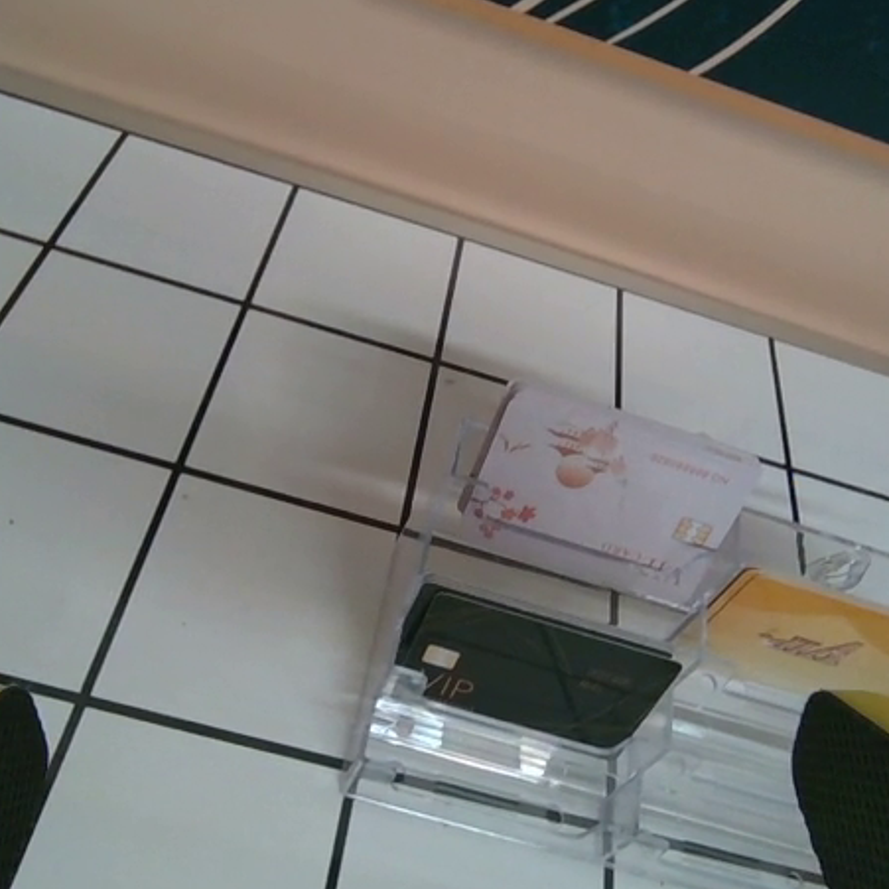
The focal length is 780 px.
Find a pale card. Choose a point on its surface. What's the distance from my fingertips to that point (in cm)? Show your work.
Where the fingertips would meet: at (420, 726), depth ≈ 9.4 cm
Pale card: at (600, 481), depth ≈ 25.4 cm
Ahead = object depth - fingertip depth = 25.4 - 9.4 = 16.0 cm
Right of the fingertips ≈ 6.1 cm
Down from the fingertips ≈ -2.1 cm
Straight-line distance = sqrt(ahead^2 + right^2 + down^2) = sqrt(16.0^2 + 6.1^2 + (-2.1)^2) = 17.3 cm
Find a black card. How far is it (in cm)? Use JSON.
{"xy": [541, 675], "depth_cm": 25.9}
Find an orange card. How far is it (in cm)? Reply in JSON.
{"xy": [836, 645], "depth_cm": 26.6}
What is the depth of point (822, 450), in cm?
43.2
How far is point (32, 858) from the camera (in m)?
0.243
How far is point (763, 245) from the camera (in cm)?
46.8
